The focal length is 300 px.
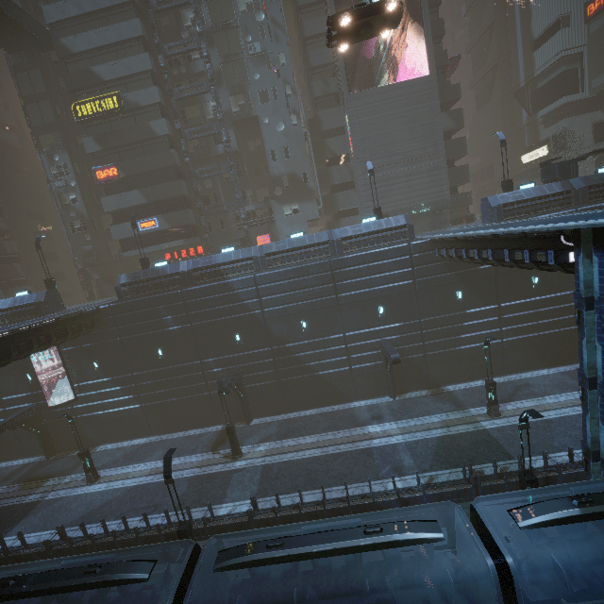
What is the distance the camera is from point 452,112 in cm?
3356

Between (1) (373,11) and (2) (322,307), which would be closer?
(1) (373,11)

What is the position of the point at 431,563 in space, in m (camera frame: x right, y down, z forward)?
(3.85, 7.78, 8.97)

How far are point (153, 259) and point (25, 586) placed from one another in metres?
31.9

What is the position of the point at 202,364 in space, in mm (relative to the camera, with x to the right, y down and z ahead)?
(-8186, 5160, 24828)

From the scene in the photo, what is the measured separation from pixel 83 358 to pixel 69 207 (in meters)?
19.2

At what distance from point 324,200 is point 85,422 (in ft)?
106

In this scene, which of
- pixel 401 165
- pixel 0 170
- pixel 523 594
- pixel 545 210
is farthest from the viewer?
pixel 0 170

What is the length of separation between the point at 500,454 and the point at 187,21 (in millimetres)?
46634

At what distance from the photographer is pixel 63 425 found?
2627 cm

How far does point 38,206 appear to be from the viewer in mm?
43562

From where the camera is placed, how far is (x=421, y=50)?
3198 cm

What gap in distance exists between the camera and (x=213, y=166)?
32.2 m

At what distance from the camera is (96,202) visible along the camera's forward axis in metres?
35.2

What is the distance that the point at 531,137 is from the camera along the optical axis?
44.2m

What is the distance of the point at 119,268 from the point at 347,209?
28.4m

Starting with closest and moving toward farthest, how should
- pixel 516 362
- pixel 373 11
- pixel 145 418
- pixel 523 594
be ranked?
pixel 523 594, pixel 373 11, pixel 516 362, pixel 145 418

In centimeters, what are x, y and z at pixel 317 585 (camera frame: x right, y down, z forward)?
(47, 858, 913)

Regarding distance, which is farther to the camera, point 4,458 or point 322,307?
point 4,458

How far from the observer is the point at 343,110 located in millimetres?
33406

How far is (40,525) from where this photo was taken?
1856cm

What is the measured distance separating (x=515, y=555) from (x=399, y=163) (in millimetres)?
32164

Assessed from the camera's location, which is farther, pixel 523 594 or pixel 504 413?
pixel 504 413
